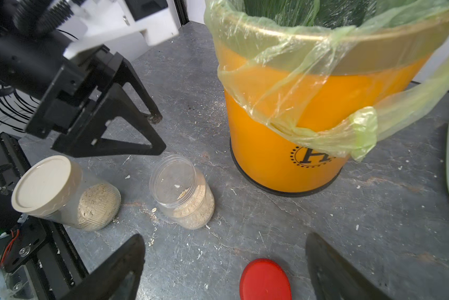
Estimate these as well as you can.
How far ahead, along the approach direction, is the wider jar at (59,193) from the gripper fingers in inches? Number only.
4.7

Please say if the wider jar at (59,193) is on the left or right of the tool.
left

How far should the hand move laterally to line up with the yellow bin at (290,170) in inches?
3.5 right

How far must the end effector move forward until its tips are level with the yellow bin at (290,170) in inches? Number only.
5.7

